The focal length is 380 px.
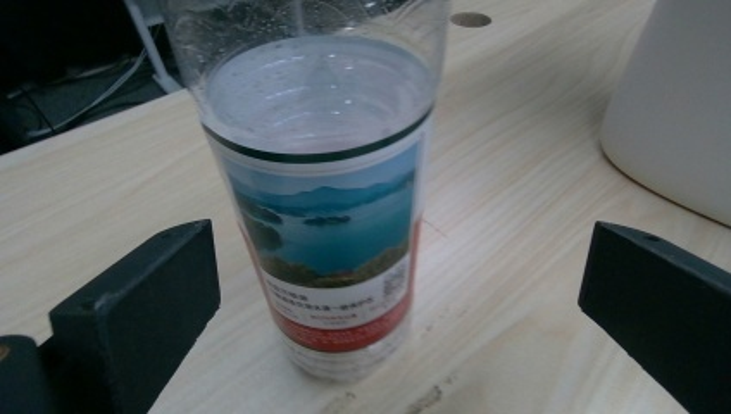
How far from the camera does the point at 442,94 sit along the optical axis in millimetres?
330

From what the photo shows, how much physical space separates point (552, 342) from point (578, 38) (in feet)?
1.18

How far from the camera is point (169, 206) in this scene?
0.24m

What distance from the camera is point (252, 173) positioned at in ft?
0.27

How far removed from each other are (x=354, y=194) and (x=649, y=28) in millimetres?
240

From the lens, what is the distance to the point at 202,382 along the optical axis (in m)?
0.17

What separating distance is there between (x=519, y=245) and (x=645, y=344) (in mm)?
152

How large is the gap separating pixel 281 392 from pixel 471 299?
102 millimetres

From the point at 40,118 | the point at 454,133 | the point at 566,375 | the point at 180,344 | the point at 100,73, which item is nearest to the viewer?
the point at 180,344

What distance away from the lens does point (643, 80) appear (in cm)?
22.3

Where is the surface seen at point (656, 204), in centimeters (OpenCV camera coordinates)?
(18.3, -0.2, 23.4)

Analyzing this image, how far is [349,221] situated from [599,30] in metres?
0.46

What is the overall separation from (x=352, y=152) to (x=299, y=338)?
87 millimetres

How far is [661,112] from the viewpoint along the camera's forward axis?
0.22m

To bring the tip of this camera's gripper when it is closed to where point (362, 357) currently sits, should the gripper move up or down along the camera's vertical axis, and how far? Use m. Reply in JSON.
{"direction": "down", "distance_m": 0.051}

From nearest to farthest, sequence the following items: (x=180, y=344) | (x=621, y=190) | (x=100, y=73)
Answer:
(x=180, y=344)
(x=621, y=190)
(x=100, y=73)

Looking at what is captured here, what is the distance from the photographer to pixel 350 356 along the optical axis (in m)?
0.14

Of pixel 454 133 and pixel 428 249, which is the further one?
pixel 454 133

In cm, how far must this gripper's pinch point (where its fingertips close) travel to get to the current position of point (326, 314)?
3.5

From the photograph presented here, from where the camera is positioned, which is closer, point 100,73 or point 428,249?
point 428,249

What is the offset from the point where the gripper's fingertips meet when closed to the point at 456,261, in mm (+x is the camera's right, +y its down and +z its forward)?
(41, 23, 95)

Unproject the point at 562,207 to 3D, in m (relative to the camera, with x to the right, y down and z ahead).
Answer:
(0.124, 0.000, 0.234)

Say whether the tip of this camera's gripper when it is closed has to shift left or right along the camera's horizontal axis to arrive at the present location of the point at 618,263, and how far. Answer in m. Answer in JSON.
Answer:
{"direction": "right", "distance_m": 0.040}

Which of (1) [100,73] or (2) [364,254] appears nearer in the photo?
(2) [364,254]

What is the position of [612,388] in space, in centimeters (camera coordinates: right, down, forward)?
(10.8, 7.9, 16.2)

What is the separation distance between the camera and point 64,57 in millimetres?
1759

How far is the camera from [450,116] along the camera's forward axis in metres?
0.31
